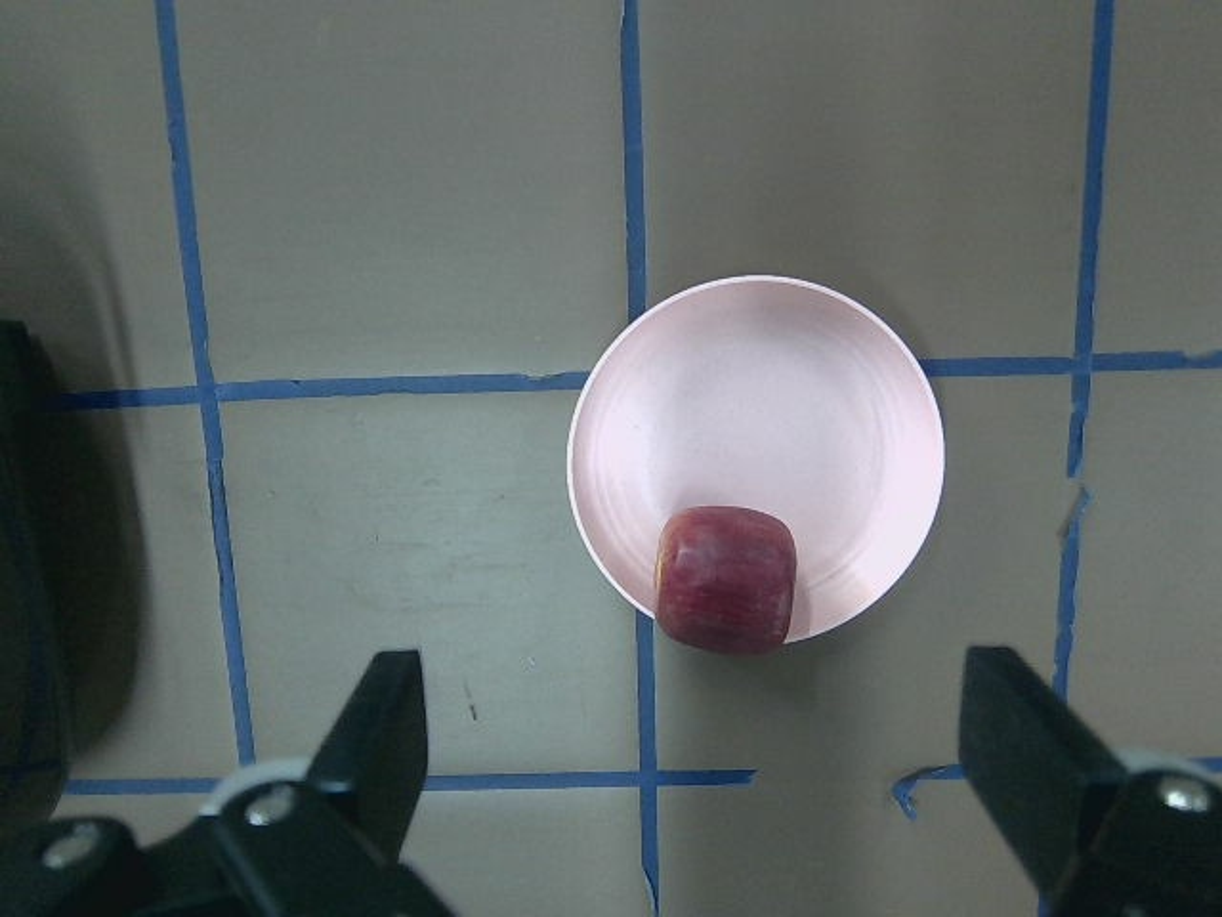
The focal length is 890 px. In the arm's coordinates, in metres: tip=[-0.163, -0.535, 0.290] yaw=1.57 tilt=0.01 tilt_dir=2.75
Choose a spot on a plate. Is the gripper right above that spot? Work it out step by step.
Plate: at (764, 411)
Going straight down, the gripper lands at: (659, 407)
Gap right in the picture ≈ 0.057 m
Gap up in the picture ≈ -0.003 m
Picture right, in the arm's axes = (cos(yaw), sin(yaw)) = (cos(1.57), sin(1.57)) = (0.001, 1.000)
Picture up, in the arm's axes = (-sin(yaw), cos(yaw)) = (-1.000, 0.001)
Move = gap right × picture right + gap up × picture up = 0.057 × (0.001, 1.000) + (-0.003) × (-1.000, 0.001) = (0.003, 0.057) m
New position = tip + move = (-0.163, -0.535) + (0.003, 0.057) = (-0.160, -0.478) m
Distance to move = √(0.003² + 0.057²) = 0.057 m
Lined up (within 0.02 m)? 0.057 ≥ 0.02, so no
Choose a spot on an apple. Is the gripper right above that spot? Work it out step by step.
Apple: at (726, 579)
Going straight down, the gripper lands at: (659, 407)
Gap right in the picture ≈ 0.030 m
Gap up in the picture ≈ -0.074 m
Picture right, in the arm's axes = (cos(yaw), sin(yaw)) = (cos(1.57), sin(1.57)) = (0.001, 1.000)
Picture up, in the arm's axes = (-sin(yaw), cos(yaw)) = (-1.000, 0.001)
Move = gap right × picture right + gap up × picture up = 0.030 × (0.001, 1.000) + (-0.074) × (-1.000, 0.001) = (0.074, 0.030) m
New position = tip + move = (-0.163, -0.535) + (0.074, 0.030) = (-0.089, -0.505) m
Distance to move = √(0.074² + 0.030²) = 0.080 m
Lined up (within 0.02 m)? 0.080 ≥ 0.02, so no
